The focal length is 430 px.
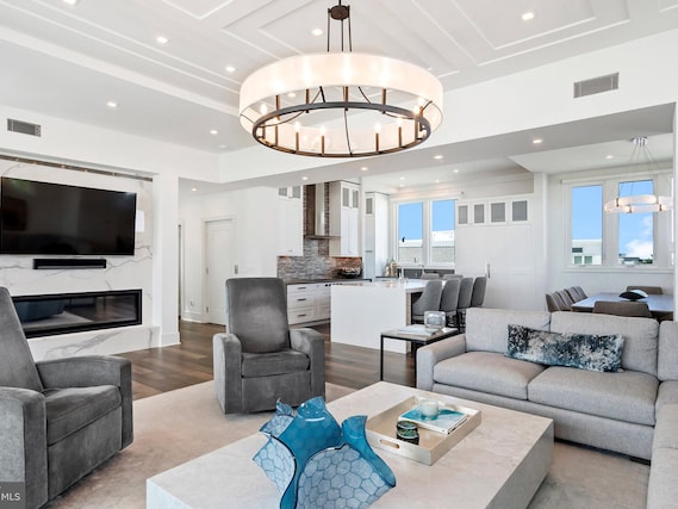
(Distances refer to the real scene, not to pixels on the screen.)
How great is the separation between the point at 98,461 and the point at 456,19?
3761 mm

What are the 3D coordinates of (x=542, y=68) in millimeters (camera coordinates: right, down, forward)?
(1840, -1683, 3999)

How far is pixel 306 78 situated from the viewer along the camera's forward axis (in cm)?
213

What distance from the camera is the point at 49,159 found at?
16.6 ft

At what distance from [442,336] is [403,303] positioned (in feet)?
5.43

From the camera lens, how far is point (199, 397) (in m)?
3.79

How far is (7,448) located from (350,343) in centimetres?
465

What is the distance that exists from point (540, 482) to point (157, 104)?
469cm

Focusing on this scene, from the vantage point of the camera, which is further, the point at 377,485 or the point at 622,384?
the point at 622,384

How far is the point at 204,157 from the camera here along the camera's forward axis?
6.67m

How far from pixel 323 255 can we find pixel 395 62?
281 inches

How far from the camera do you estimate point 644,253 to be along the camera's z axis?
7.63m

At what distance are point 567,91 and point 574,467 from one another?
3.04 metres

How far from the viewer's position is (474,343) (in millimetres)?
3825

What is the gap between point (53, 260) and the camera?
16.7ft

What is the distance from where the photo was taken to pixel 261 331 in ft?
12.7

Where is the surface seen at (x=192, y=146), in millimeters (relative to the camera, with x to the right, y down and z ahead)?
(-2170, -1603, 6346)

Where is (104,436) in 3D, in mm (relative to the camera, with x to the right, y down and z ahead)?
(-1341, 1040, 2433)

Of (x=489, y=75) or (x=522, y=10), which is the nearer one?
(x=522, y=10)

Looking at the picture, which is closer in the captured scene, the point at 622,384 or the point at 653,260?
the point at 622,384

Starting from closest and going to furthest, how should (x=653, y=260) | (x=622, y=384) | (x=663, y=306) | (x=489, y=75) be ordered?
(x=622, y=384) < (x=489, y=75) < (x=663, y=306) < (x=653, y=260)

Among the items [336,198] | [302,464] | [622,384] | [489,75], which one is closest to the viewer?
[302,464]

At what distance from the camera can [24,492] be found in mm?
1913
